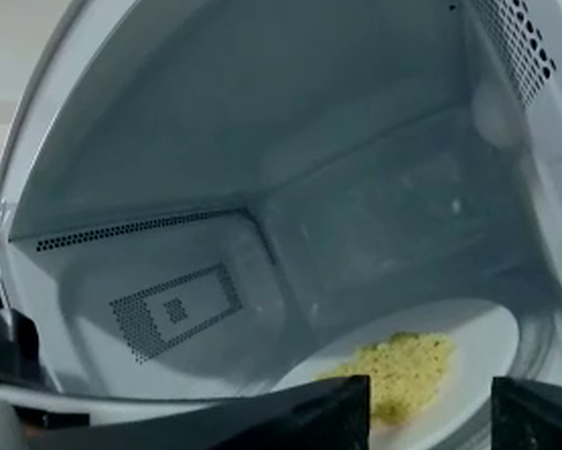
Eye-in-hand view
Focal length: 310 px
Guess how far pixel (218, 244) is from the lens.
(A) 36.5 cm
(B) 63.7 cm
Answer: (A)
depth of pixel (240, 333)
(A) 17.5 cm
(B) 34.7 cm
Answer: (B)
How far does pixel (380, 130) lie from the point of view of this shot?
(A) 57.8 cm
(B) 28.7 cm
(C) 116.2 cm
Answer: (B)
